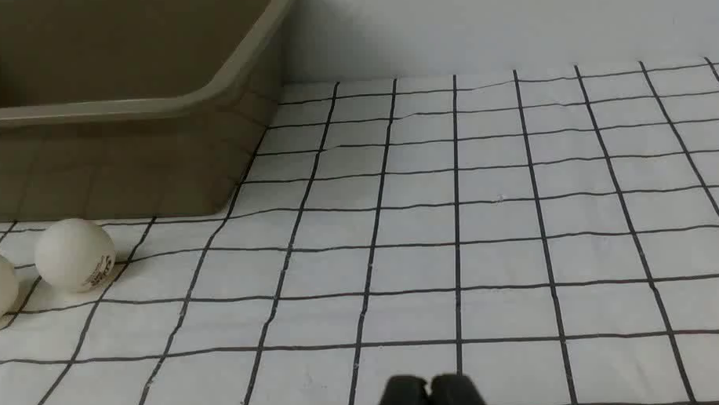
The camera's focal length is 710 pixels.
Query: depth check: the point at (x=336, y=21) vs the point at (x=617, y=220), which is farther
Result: The point at (x=336, y=21).
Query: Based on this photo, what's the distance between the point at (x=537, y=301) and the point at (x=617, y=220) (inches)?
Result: 3.6 in.
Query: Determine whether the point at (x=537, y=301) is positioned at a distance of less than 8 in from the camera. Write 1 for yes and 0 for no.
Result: 0
